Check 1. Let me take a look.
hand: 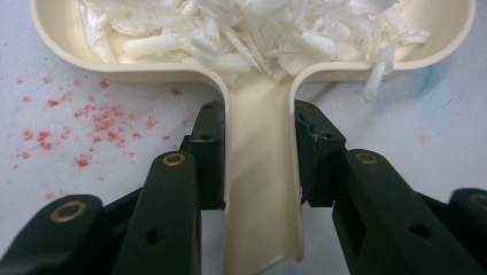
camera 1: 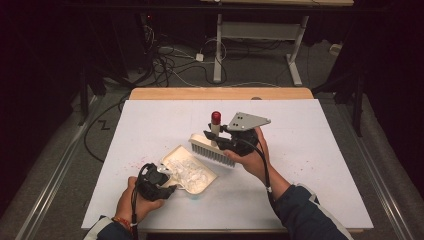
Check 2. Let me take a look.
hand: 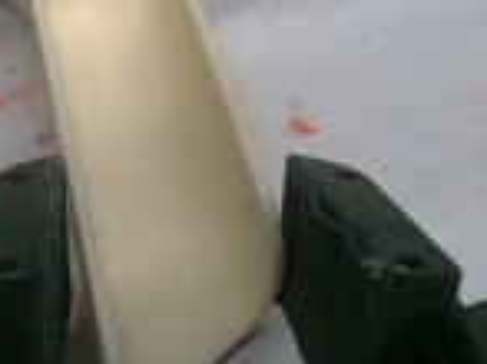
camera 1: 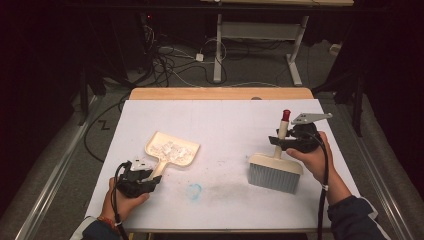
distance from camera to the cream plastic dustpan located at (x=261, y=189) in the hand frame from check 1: 8.9 cm
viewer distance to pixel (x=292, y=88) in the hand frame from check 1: 8.7 cm
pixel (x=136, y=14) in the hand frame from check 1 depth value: 9.5 cm
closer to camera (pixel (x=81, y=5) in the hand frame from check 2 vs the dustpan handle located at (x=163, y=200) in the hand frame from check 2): the dustpan handle located at (x=163, y=200) in the hand frame from check 2
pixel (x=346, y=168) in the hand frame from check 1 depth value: 6.2 cm
